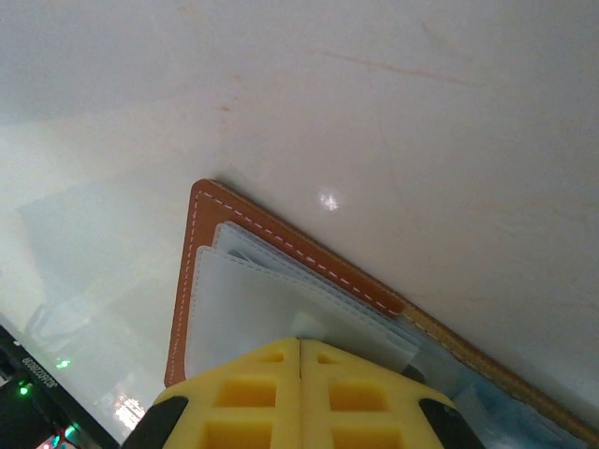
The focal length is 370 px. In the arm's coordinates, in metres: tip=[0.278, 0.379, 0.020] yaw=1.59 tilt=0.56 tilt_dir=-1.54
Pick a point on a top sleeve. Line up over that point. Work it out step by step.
Top sleeve: pixel (253, 309)
Going straight down, the gripper lands at: (316, 338)
Offset right in the picture ≈ -0.018 m
Offset up in the picture ≈ 0.006 m
Picture right, in the arm's axes = (cos(yaw), sin(yaw)) = (cos(1.59), sin(1.59)) = (-0.019, 1.000)
Picture up, in the arm's axes = (-sin(yaw), cos(yaw)) = (-1.000, -0.019)
Move = offset right × picture right + offset up × picture up = -0.018 × (-0.019, 1.000) + 0.006 × (-1.000, -0.019) = (-0.006, -0.018) m
Target = tip + move = (0.278, 0.379) + (-0.006, -0.018) = (0.272, 0.361) m
Distance to move = √((-0.006)² + (-0.018)²) = 0.019 m
Lined up before moving (within 0.02 m)? 0.019 < 0.02, so yes
